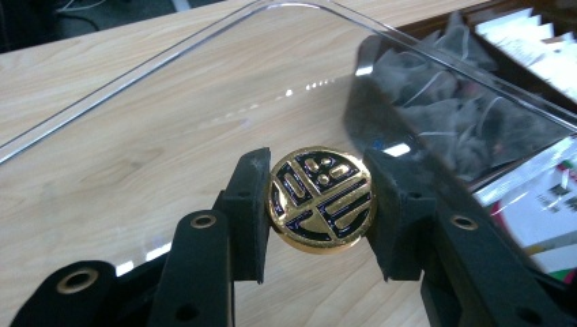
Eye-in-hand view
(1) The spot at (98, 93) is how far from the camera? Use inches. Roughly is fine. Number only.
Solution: 11
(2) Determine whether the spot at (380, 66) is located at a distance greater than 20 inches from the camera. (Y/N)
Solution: N.
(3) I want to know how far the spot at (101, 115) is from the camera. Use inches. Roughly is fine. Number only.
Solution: 10
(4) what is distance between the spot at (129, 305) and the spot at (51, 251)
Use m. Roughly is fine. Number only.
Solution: 0.18
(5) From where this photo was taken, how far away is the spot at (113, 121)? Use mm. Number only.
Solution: 254
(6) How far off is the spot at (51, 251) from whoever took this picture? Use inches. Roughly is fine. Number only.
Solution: 8
